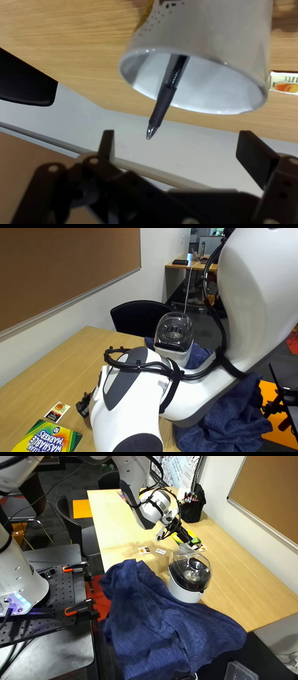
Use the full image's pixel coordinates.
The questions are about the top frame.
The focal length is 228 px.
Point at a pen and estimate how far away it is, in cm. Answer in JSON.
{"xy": [163, 101], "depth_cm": 17.8}
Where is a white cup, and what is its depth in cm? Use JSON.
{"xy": [229, 34], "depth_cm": 11.4}
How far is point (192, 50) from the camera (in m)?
0.108
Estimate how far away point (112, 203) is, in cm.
9.6
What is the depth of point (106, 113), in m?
0.865
